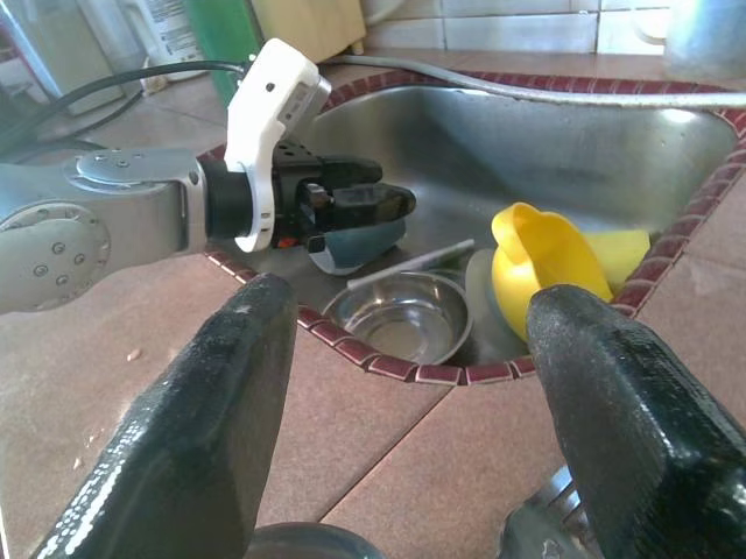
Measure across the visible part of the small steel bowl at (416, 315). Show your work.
Real size ~ 13.1 cm
Edges: (338, 293), (468, 331)
Size in pixels = sqrt((468 - 338)**2 + (331 - 293)**2) = 135 px
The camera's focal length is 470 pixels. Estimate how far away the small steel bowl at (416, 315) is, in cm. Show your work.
Distance from the camera = focal length * real size / size in pixels = 470 * 13.1 / 135 = 45.6 cm
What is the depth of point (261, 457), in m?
0.077
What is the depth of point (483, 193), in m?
0.538
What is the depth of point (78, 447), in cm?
21.0
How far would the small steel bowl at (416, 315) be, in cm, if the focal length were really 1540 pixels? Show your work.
Distance from the camera = focal length * real size / size in pixels = 1540 * 13.1 / 135 = 149.4 cm
